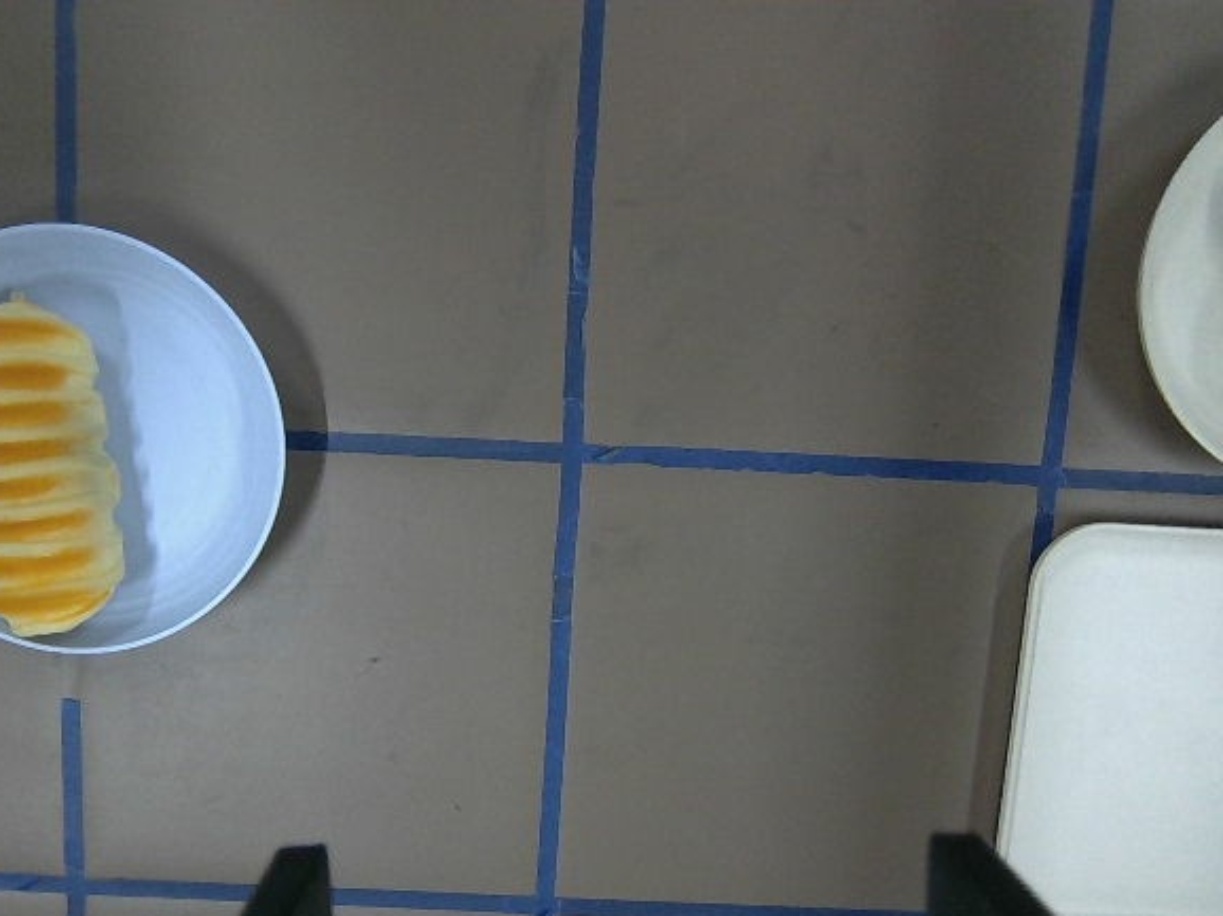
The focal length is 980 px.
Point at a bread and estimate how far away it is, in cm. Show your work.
Position in the image: (37, 468)
Opposite edges: (15, 297), (58, 632)
Apparent span = √((58 − 15)² + (632 − 297)²) = 338 px
True span ≈ 15.4 cm
Depth = focal length × true span ÷ apparent span = 980 × 15.4 ÷ 338 = 44.7 cm
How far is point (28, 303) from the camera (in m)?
0.45
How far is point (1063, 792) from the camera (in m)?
0.51
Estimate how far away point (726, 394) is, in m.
0.48
